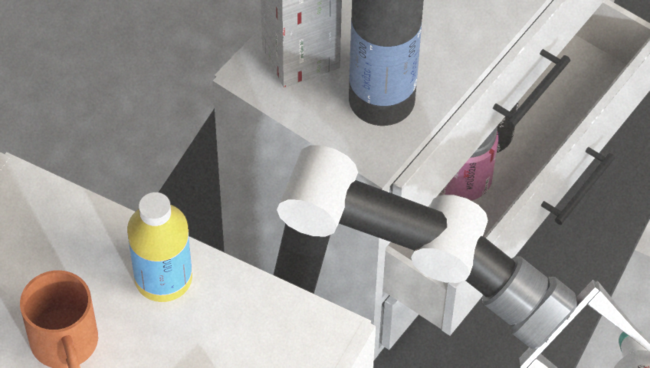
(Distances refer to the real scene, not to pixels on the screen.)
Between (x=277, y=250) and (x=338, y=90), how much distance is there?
0.302 metres

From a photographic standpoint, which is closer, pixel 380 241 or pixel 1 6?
pixel 380 241

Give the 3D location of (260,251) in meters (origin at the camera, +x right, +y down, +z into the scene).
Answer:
(-0.083, 0.086, 2.480)

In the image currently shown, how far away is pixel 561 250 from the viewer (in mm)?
2600

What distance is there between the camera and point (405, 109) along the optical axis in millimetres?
2184

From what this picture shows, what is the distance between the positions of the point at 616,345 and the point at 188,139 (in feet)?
2.965

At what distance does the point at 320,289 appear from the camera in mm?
2443

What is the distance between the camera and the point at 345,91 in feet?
7.284

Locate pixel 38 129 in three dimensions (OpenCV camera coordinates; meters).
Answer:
(-0.552, -0.104, 3.748)

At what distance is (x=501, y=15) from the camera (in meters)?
2.280

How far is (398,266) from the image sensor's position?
91.21 inches

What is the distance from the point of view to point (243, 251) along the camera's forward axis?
98.88 inches

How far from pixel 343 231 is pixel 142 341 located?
1.344 feet

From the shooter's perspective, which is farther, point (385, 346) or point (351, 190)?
point (385, 346)

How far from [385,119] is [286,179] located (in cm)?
16.5

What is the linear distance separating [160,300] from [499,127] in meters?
0.639

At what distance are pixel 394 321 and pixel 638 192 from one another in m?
0.429

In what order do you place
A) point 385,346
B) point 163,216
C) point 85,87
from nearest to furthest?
point 163,216, point 385,346, point 85,87

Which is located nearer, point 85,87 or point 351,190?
point 351,190

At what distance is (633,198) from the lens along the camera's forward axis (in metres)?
2.645

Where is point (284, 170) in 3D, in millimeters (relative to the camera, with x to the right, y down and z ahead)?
(-47, -16, 2272)

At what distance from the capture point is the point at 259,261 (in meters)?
2.502

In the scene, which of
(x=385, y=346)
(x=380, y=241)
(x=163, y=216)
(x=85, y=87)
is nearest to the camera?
(x=163, y=216)
